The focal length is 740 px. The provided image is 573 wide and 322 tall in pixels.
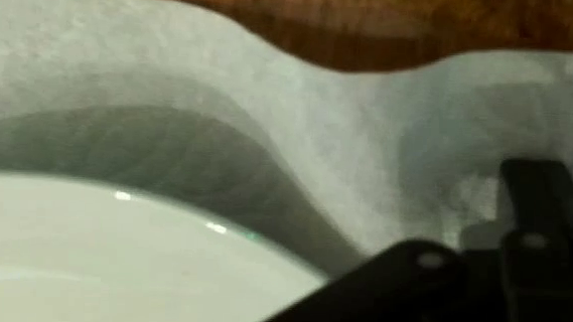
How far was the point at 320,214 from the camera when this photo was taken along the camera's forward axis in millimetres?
177

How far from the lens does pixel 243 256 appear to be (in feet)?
0.537

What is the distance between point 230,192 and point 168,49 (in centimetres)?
3.6

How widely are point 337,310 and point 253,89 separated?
7.6cm

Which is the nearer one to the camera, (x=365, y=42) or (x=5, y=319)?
(x=365, y=42)

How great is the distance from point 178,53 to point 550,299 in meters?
0.105

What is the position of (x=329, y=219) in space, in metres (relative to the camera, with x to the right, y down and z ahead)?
(0.010, 0.014, 0.176)

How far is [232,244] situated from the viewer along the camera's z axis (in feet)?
0.533

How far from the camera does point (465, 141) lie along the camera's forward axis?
0.163 meters

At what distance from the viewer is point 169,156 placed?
0.180 m

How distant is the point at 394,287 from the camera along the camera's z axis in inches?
4.37

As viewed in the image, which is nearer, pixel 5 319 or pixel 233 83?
pixel 233 83

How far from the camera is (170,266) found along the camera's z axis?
17.3cm

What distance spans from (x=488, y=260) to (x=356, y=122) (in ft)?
0.169

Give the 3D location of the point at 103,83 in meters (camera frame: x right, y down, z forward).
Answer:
(-0.042, -0.018, 0.178)

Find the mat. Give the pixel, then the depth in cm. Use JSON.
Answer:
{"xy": [80, 28], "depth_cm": 17.5}

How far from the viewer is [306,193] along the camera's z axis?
0.576 ft
